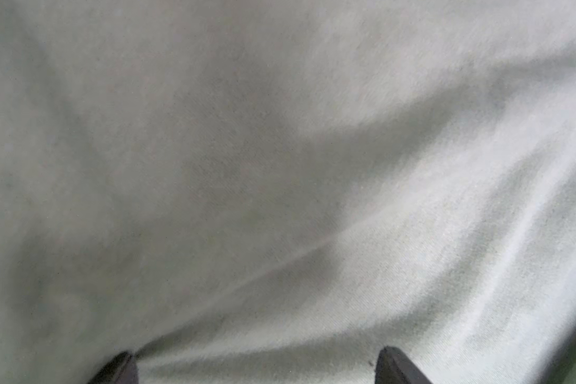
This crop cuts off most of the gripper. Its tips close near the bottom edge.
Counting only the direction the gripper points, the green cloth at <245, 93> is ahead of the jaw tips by 3.7 centimetres.
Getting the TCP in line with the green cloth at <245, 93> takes 0.2 centimetres to the left and 6.3 centimetres up.
